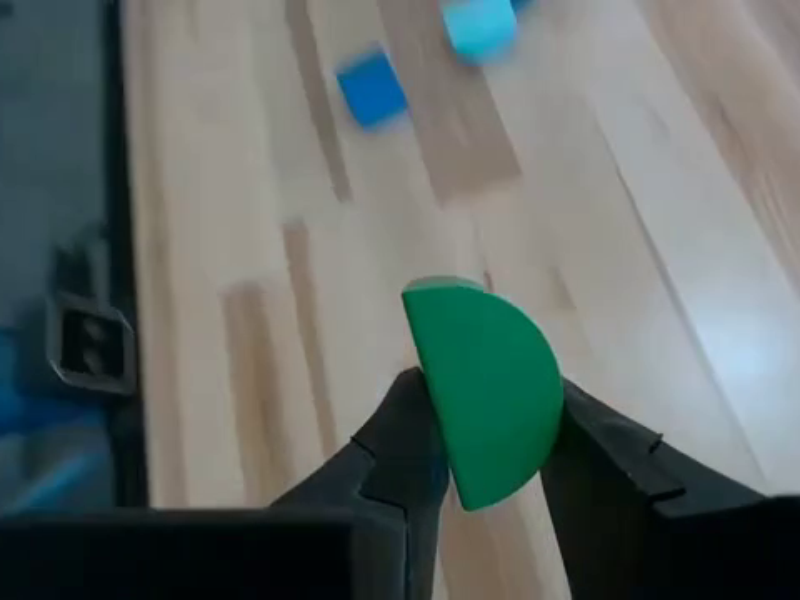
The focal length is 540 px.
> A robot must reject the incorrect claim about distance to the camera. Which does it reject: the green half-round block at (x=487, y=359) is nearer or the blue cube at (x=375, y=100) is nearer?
The blue cube is nearer
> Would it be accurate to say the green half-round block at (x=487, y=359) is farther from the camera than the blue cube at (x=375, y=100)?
No
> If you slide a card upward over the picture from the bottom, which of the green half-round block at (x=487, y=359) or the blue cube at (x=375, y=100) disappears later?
The blue cube
